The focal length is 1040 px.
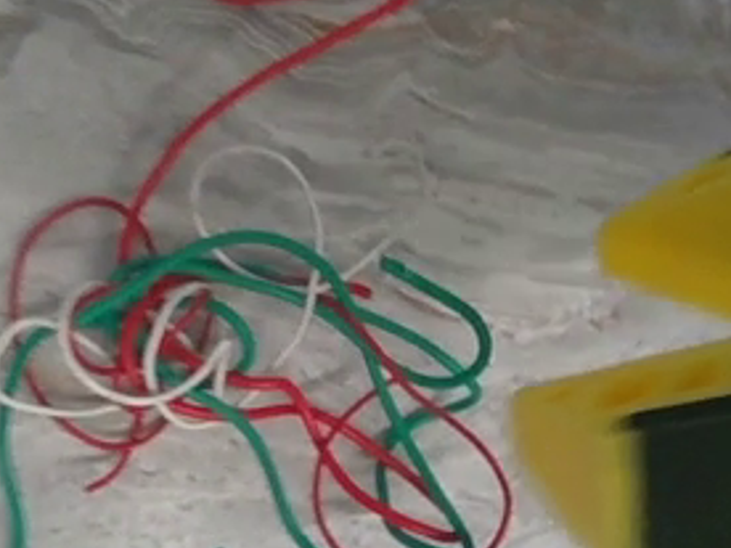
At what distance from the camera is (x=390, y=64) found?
290 millimetres

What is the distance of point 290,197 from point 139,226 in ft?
0.137

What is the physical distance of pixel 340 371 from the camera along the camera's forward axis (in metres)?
0.276

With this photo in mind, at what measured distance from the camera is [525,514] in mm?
298

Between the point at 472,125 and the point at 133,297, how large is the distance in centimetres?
11.1

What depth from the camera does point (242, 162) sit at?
268mm

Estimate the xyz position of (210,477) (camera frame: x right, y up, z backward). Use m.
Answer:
(-0.039, -0.051, -0.258)

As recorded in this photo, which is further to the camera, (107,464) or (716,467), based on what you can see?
(107,464)

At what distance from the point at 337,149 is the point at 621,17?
10.6cm

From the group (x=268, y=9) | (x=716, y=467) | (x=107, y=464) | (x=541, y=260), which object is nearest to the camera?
(x=716, y=467)

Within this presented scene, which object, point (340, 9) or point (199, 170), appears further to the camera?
point (340, 9)

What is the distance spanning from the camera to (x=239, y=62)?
0.885ft

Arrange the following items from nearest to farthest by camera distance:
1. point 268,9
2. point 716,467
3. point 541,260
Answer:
point 716,467
point 268,9
point 541,260

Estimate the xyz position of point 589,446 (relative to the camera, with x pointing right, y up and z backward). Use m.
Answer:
(0.035, -0.028, -0.175)

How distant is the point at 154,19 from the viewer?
0.260 meters

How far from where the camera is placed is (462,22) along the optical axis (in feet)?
0.990

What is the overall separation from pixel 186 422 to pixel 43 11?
107 mm

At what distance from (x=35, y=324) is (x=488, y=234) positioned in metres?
0.129

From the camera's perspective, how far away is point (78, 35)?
0.251m

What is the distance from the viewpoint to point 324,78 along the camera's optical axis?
11.04 inches

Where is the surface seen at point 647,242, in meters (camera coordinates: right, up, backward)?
(0.068, 0.008, -0.268)

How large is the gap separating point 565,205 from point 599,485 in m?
0.150

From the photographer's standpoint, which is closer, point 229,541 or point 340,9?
point 229,541
